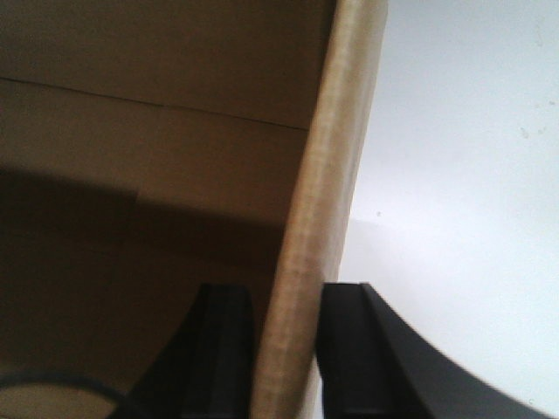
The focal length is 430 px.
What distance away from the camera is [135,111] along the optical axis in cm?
38.0

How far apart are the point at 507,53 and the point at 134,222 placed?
1.428ft

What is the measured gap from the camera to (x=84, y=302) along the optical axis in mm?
328

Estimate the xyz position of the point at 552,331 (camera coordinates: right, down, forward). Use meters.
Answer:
(0.246, 0.122, 0.385)

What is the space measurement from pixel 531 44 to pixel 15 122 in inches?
21.29

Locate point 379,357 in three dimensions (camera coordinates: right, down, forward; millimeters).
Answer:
(20, 32, 84)

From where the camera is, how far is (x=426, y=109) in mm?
465

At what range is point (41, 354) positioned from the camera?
30.1 cm

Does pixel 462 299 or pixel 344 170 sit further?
pixel 462 299

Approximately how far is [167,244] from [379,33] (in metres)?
0.27

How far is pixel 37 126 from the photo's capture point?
1.261 feet

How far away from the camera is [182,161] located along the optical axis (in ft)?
1.20

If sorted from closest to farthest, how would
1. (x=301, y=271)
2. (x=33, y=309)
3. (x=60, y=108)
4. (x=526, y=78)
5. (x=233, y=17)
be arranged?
1. (x=301, y=271)
2. (x=233, y=17)
3. (x=33, y=309)
4. (x=60, y=108)
5. (x=526, y=78)

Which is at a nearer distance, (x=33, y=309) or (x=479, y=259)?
(x=33, y=309)

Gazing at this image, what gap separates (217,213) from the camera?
1.149 feet

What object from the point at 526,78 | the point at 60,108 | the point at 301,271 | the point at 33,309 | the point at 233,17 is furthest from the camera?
the point at 526,78

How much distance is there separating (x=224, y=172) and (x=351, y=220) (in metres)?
0.14

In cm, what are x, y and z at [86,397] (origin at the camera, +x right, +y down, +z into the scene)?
(-12.6, 13.3, 28.4)

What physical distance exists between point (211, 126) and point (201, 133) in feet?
0.04

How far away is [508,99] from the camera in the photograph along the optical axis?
0.46 metres

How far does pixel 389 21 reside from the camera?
0.51 m

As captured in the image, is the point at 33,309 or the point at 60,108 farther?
the point at 60,108

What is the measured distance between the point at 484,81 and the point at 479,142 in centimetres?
7.6
